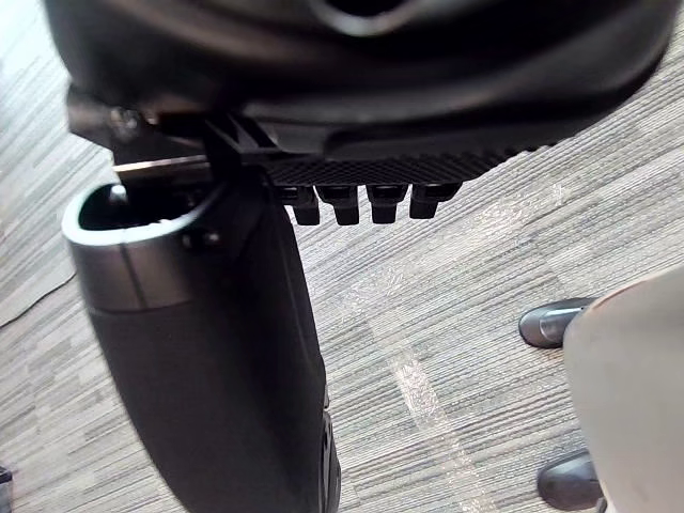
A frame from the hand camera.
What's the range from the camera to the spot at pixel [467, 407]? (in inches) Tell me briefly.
Roughly 20.4 inches.
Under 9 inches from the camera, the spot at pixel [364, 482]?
No.
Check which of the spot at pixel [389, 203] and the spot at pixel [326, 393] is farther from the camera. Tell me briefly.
The spot at pixel [389, 203] is the more distant one.
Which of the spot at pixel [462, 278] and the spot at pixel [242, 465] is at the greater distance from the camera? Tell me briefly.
The spot at pixel [462, 278] is further away.
